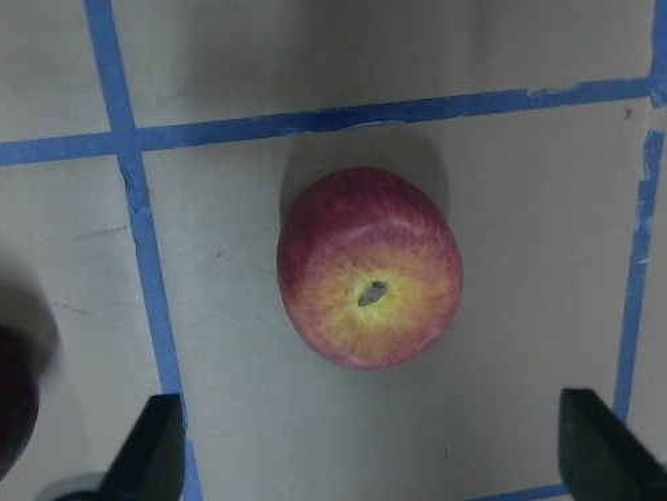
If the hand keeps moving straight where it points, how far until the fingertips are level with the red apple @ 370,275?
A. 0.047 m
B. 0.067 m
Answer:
B
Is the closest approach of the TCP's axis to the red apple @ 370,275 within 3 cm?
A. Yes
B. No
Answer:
A
